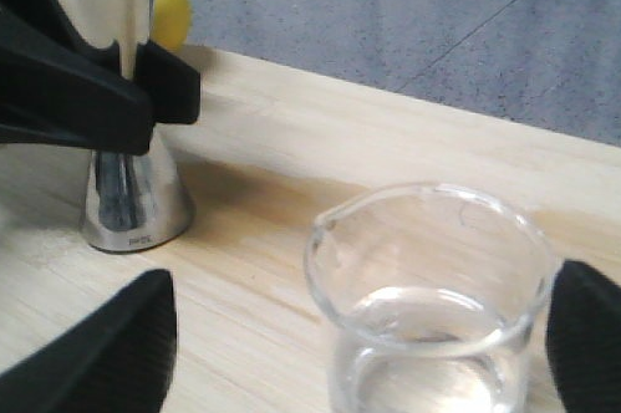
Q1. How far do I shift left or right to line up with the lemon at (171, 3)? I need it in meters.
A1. 0.103 meters to the left

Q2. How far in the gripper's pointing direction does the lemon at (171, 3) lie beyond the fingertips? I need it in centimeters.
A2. ~23.2 centimeters

